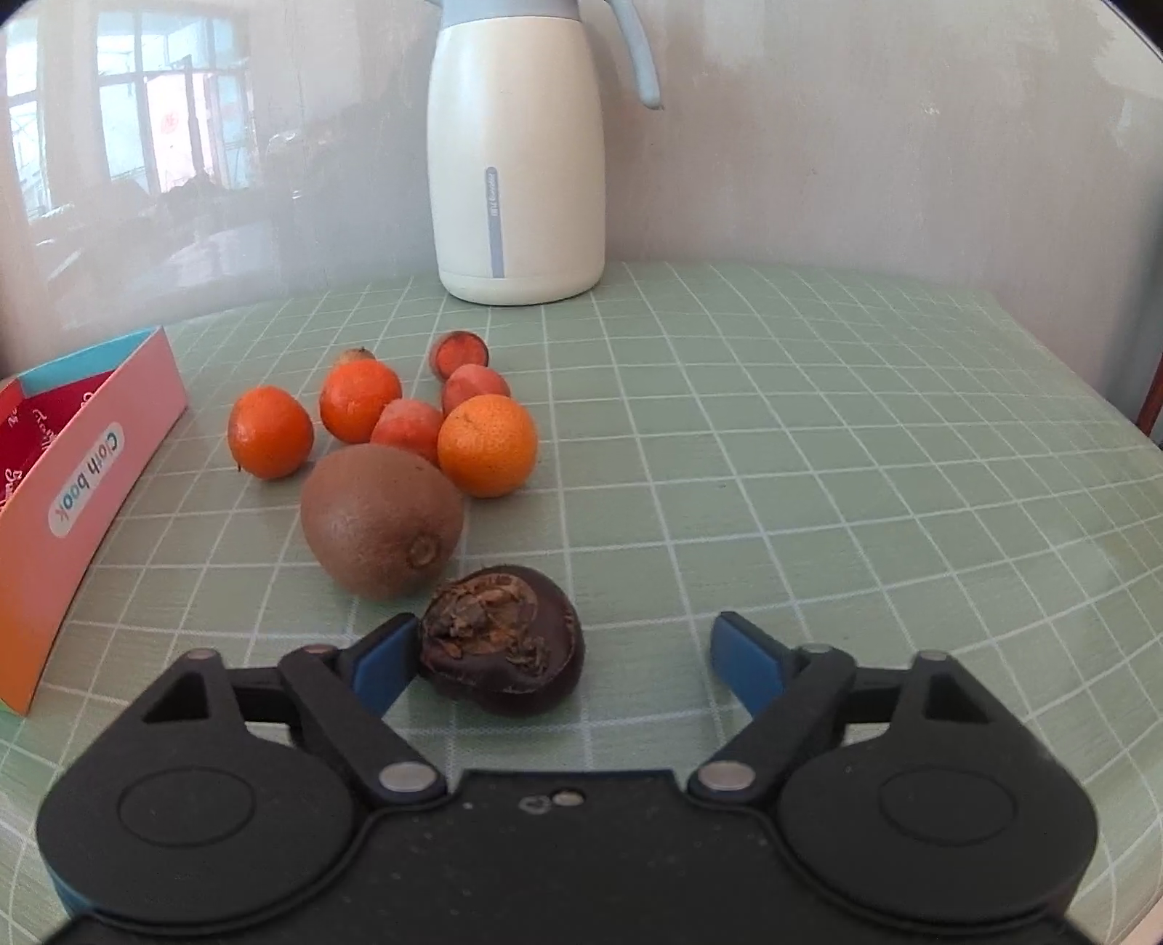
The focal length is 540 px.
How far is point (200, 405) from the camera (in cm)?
29.0
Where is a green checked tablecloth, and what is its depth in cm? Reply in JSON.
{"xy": [836, 451], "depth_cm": 23.3}
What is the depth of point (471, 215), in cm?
32.6
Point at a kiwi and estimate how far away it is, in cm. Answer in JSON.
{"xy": [382, 520], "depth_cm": 15.4}
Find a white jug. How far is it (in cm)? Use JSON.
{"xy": [517, 161], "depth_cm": 30.2}
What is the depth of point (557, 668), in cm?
13.4
